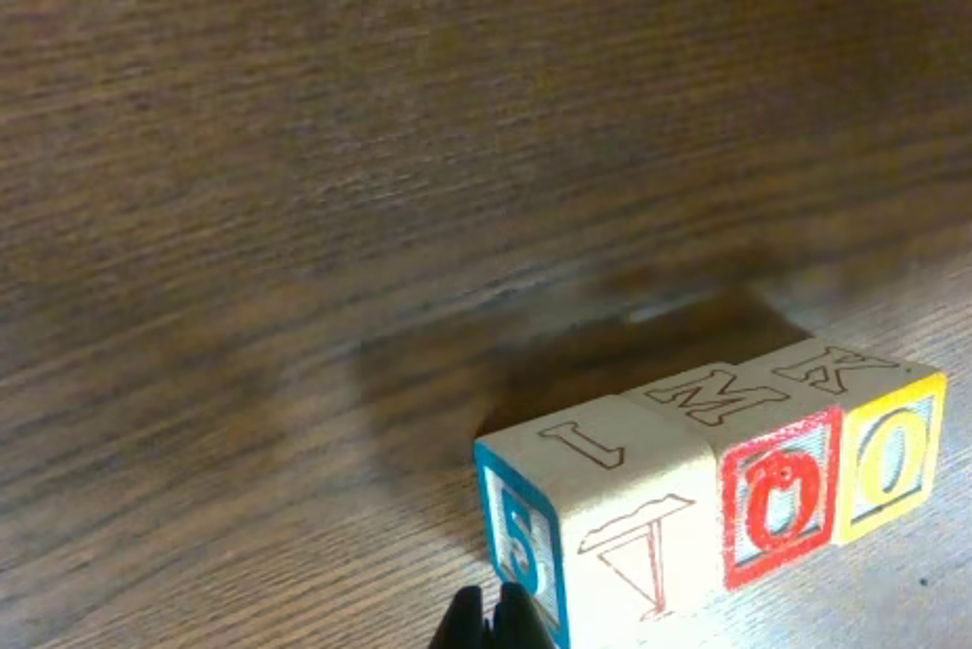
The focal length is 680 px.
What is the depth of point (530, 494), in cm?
10.7
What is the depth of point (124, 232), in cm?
9.2
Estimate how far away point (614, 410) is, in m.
0.127
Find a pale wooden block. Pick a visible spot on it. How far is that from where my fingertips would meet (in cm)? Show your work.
Where the fingertips would meet: at (490, 621), depth: about 9.5 cm
Pale wooden block: at (595, 475), depth: about 10.5 cm
Ahead = object depth - fingertip depth = 10.5 - 9.5 = 1.0 cm
Right of the fingertips: about 1.6 cm
Down from the fingertips: about -1.9 cm
Total distance = sqrt(ahead^2 + right^2 + down^2) = sqrt(1.0^2 + 1.6^2 + (-1.9)^2) = 2.7 cm
